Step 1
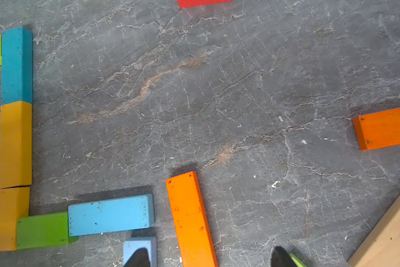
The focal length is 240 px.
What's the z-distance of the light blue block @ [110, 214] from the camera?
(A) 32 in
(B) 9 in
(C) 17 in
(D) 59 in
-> (B)
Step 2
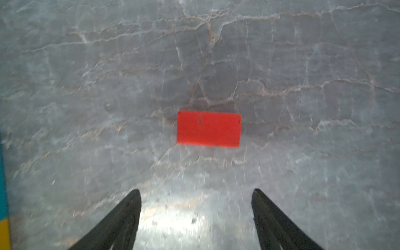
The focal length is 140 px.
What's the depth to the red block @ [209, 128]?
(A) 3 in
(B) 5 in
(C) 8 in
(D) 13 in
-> (B)
